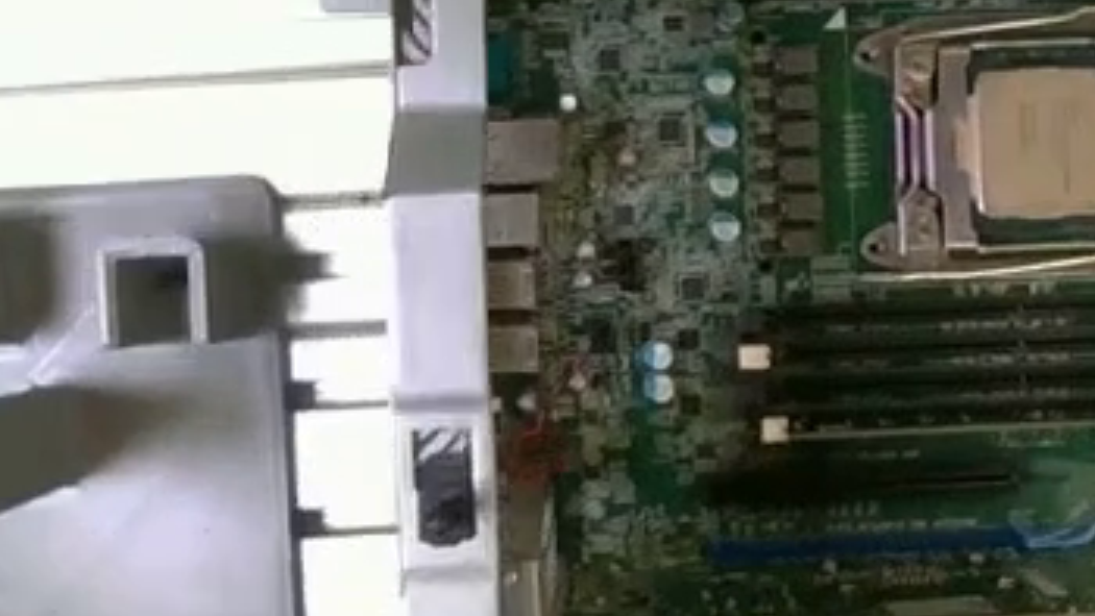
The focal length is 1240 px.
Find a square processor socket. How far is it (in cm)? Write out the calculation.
Pixel: (1037, 126)
Opposite edges: (1030, 21), (1034, 274)
Size in the image = sqrt((1034 - 1030)**2 + (274 - 21)**2) = 253 px
Actual size ~ 7.3 cm
Depth = focal length * actual size / size in the image = 1240 * 7.3 / 253 = 35.8 cm
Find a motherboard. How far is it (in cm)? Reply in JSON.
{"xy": [1002, 229], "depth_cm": 35.5}
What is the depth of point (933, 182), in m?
0.353
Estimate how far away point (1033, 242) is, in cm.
35.2
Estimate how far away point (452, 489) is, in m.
0.209
